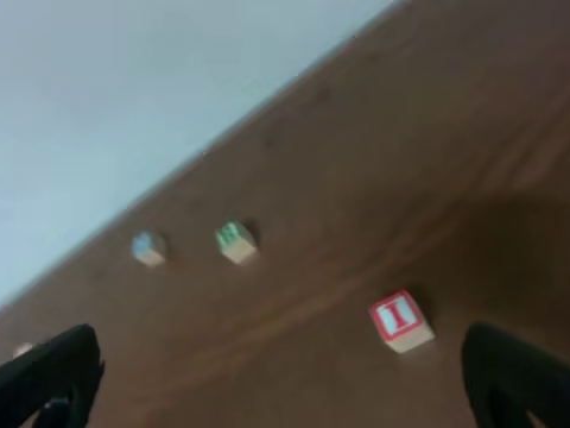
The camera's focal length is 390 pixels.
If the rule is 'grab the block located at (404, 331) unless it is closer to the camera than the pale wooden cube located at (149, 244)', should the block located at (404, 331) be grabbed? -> No.
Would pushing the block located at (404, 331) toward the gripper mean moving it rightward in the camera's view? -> No.
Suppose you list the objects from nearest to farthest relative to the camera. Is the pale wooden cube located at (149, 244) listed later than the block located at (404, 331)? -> Yes.
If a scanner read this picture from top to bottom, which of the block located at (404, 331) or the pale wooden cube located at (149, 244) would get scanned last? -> The block.
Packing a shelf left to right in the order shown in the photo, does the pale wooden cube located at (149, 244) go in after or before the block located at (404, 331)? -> Before.
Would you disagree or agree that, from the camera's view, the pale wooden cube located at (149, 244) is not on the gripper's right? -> Agree.
